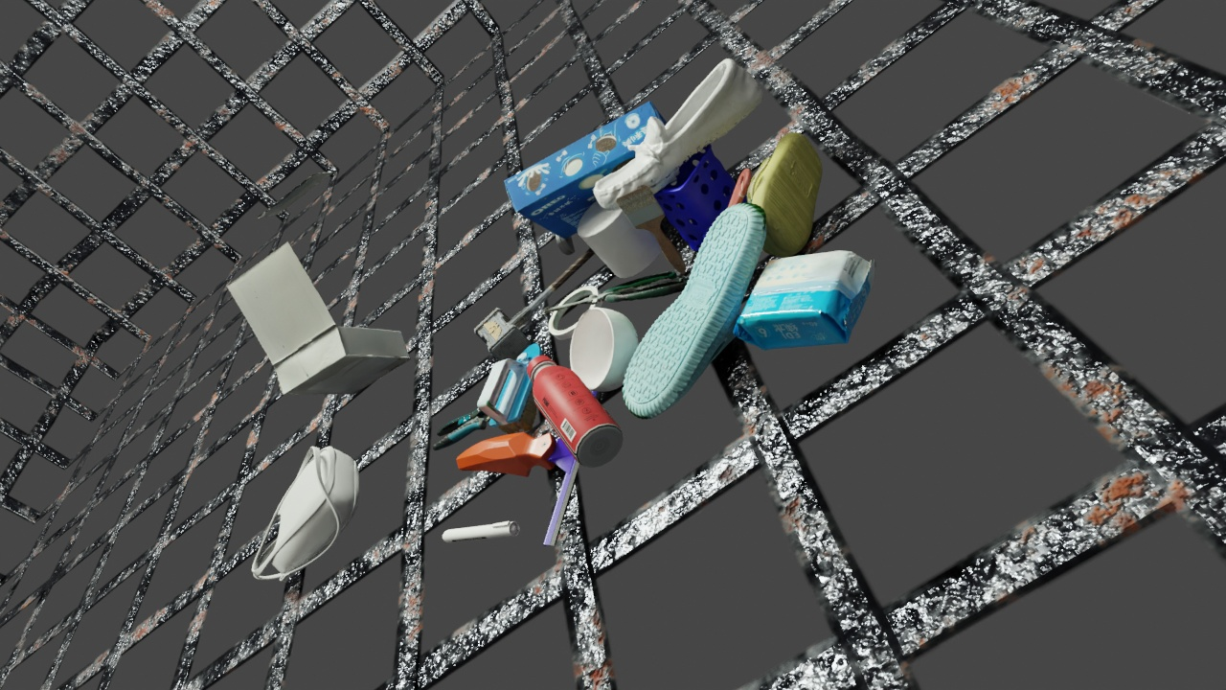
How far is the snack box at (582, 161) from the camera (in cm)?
128.1
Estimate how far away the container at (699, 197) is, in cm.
114.8
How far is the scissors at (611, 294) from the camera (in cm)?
109.3
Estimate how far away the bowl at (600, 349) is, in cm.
109.4
